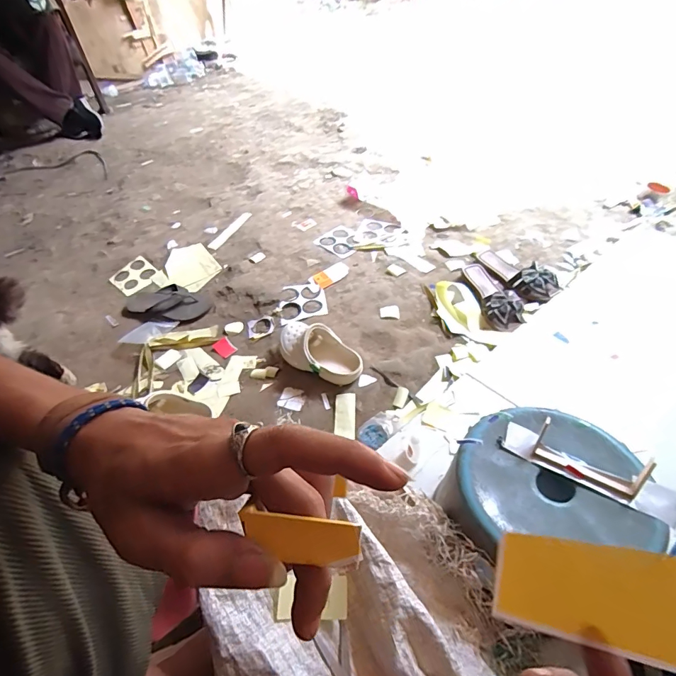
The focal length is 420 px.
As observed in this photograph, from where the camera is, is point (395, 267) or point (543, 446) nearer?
point (543, 446)

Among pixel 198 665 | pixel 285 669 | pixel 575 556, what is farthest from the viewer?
pixel 198 665

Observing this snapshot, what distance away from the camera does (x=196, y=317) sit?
1.202 meters

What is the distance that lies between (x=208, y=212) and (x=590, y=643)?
159.5 centimetres

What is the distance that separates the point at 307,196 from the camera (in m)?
1.569

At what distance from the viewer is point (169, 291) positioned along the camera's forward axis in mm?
1232

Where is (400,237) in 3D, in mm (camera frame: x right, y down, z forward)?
(199, -321, 1349)

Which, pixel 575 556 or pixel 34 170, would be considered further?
pixel 34 170

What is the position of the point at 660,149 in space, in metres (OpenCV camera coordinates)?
(1.185, -0.694, 1.598)

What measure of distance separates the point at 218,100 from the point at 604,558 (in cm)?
265.9

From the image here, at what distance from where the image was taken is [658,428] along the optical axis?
0.735 metres

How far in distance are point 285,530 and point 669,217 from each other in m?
1.485

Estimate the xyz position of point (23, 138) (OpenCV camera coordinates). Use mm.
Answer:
(-1535, -972, 2007)

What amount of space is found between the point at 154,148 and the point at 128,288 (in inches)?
36.76

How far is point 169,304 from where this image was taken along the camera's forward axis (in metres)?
1.202

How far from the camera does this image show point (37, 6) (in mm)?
1823

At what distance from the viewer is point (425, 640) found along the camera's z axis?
429 millimetres

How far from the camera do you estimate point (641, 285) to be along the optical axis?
100.7cm

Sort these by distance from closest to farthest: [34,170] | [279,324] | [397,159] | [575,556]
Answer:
[575,556]
[279,324]
[397,159]
[34,170]

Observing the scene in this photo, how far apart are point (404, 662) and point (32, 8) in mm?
2688

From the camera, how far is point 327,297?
1.179m

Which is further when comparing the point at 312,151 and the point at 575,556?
the point at 312,151

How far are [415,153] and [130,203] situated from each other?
3.712ft
